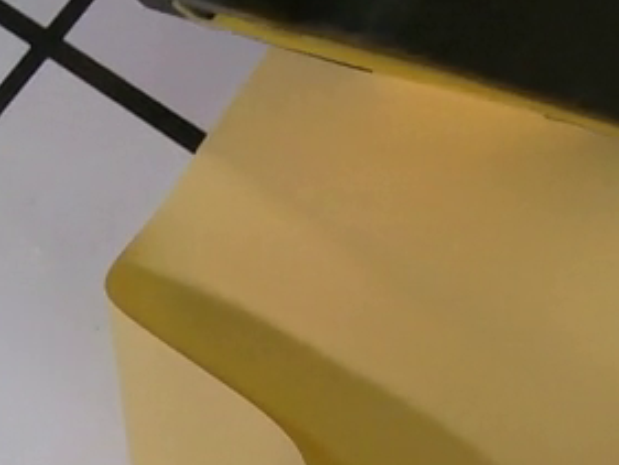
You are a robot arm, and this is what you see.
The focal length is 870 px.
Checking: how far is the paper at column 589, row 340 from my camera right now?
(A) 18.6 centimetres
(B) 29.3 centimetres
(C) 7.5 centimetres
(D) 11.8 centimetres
D
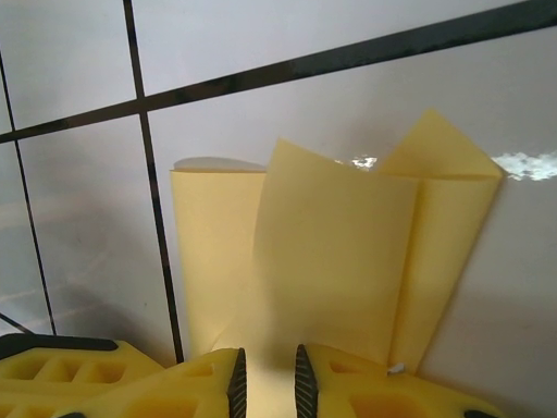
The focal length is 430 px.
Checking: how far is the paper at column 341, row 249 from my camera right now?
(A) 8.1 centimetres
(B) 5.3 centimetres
A
